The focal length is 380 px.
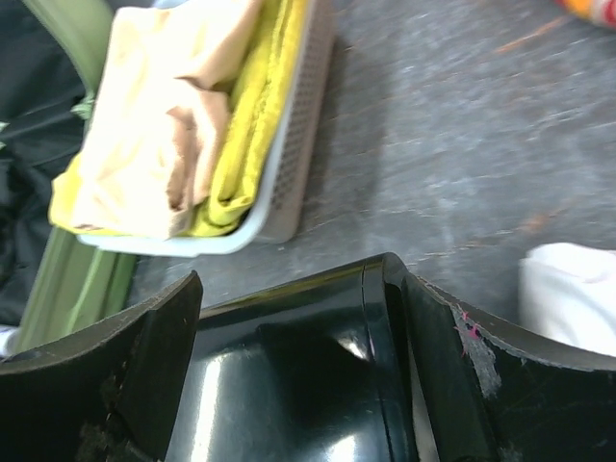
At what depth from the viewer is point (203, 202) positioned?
0.276 m

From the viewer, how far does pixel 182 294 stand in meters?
0.127

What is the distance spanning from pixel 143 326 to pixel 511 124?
324mm

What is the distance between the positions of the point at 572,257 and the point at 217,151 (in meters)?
0.252

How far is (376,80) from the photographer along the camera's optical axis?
39.8 cm

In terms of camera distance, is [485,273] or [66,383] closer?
[66,383]

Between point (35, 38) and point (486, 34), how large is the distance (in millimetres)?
510

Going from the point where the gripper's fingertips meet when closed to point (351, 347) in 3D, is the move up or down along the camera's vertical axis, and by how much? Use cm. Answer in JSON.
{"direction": "down", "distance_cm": 2.0}

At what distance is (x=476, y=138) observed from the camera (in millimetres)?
323

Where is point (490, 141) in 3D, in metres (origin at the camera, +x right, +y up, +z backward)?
(0.156, 0.077, -0.316)

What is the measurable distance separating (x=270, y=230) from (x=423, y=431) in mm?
229

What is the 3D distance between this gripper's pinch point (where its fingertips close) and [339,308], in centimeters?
1.9

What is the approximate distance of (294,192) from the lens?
14.02 inches

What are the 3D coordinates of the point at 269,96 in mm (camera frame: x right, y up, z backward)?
(-28, 106, -295)

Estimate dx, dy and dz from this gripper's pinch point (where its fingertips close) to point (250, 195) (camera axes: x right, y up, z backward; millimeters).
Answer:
(-38, 46, -120)

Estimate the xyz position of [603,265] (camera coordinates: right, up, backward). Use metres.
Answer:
(0.183, -0.020, -0.229)

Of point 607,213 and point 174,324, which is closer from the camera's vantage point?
point 174,324

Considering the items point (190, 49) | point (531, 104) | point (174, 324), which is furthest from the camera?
point (190, 49)

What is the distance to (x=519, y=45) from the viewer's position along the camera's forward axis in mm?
330

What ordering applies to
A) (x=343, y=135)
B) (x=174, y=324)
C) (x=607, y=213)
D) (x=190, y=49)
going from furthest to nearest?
1. (x=343, y=135)
2. (x=190, y=49)
3. (x=607, y=213)
4. (x=174, y=324)

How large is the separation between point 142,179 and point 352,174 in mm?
195

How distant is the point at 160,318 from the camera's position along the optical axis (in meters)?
0.106

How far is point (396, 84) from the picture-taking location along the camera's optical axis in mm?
384

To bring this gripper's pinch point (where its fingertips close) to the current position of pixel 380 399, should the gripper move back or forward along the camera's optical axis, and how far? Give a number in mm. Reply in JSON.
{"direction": "back", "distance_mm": 27}

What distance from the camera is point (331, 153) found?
398mm
